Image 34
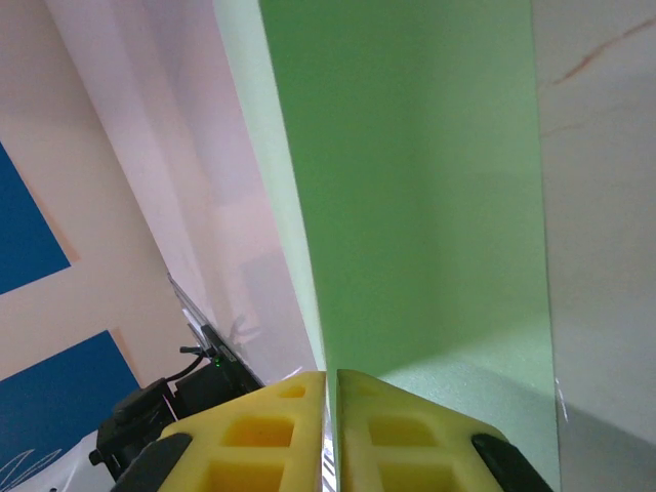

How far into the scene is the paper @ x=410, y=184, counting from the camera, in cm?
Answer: 8.5 cm
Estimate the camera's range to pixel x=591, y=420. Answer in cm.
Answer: 7.6 cm
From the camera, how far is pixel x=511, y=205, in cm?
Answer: 7.0 cm
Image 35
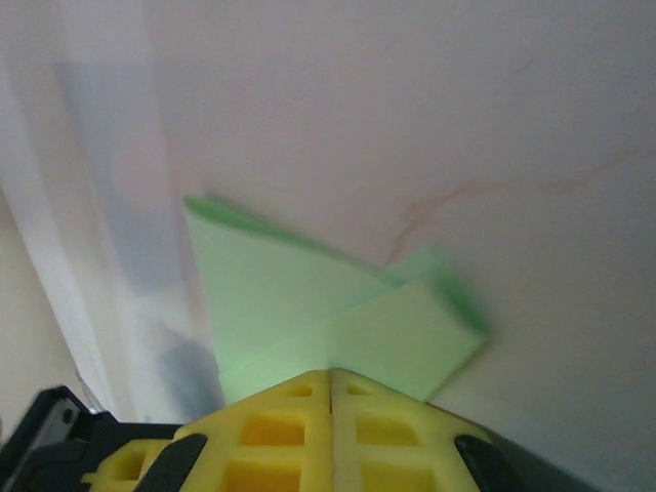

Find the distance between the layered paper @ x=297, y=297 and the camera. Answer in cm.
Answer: 9.5 cm
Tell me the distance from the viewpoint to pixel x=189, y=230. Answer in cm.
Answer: 12.8 cm
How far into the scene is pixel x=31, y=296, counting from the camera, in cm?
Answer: 62.6 cm
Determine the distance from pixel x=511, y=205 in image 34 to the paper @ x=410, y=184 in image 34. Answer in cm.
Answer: 2.2 cm
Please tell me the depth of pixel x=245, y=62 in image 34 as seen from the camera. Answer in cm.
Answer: 13.0 cm
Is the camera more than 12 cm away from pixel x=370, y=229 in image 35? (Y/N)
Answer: N
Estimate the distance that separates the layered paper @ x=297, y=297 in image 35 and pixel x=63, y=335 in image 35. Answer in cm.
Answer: 72.3 cm
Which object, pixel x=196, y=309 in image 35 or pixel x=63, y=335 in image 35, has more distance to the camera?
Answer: Pixel x=63, y=335 in image 35
